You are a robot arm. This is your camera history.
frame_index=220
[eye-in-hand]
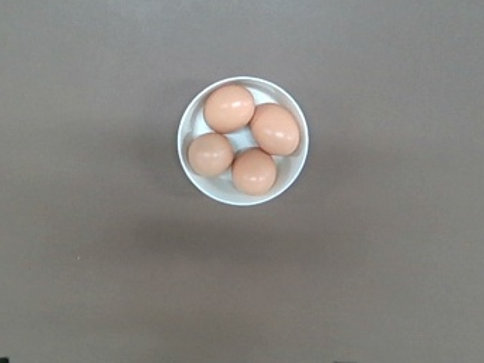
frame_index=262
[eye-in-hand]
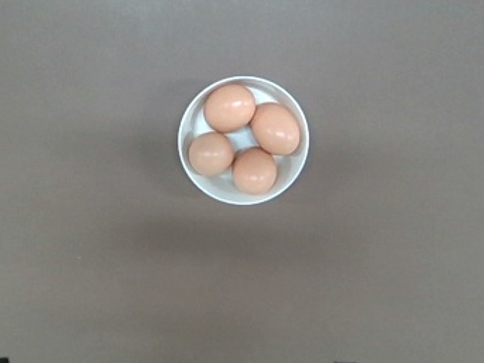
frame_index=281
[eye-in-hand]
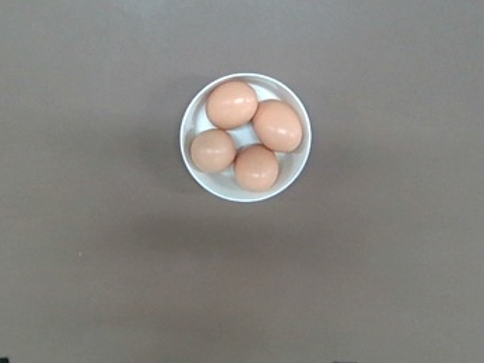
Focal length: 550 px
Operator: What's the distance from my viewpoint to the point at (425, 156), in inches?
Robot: Approximately 22.0 inches.
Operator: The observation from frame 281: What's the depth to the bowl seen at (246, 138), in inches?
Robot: Estimated at 20.8 inches.
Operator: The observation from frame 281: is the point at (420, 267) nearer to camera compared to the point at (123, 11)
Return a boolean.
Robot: False
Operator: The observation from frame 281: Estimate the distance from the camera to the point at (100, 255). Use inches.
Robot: 22.5 inches or so.
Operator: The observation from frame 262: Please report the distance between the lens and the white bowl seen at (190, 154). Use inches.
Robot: Depth: 19.6 inches.
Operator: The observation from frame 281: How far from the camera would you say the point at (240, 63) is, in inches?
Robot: The point at (240, 63) sits about 20.7 inches away.
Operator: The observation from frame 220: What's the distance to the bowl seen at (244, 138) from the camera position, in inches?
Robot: The bowl seen at (244, 138) sits about 20.8 inches away.
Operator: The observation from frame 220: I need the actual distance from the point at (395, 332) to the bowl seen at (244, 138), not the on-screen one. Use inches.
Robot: About 10.9 inches.
